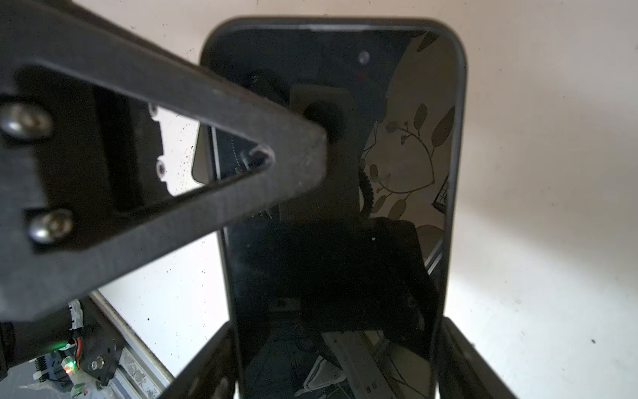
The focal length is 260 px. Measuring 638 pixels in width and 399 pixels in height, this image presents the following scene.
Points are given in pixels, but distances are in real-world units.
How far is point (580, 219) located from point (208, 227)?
0.210 m

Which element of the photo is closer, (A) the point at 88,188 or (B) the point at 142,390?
(A) the point at 88,188

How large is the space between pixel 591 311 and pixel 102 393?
510 mm

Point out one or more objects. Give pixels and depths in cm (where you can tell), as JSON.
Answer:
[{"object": "black phone", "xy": [405, 87], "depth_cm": 7.1}, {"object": "dark phone case", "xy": [457, 126]}]

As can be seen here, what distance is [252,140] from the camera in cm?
6.5

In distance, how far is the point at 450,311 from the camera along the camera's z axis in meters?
0.183

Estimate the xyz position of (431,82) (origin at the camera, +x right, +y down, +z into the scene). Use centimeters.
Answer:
(3.3, -3.2, 7.1)

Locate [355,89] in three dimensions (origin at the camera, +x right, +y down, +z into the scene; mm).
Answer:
(11, -30, 72)

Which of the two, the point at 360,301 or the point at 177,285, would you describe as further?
the point at 177,285

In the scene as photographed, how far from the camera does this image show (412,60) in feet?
0.229

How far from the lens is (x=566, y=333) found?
15.4 cm

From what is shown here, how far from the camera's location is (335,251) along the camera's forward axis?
0.083 metres

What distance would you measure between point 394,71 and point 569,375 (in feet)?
0.693

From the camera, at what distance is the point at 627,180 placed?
0.141 meters

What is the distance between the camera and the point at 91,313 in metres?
0.351

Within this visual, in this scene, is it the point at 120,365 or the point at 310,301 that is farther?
the point at 120,365

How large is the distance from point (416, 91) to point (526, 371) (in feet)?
0.647

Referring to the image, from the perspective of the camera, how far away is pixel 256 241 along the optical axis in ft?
0.279
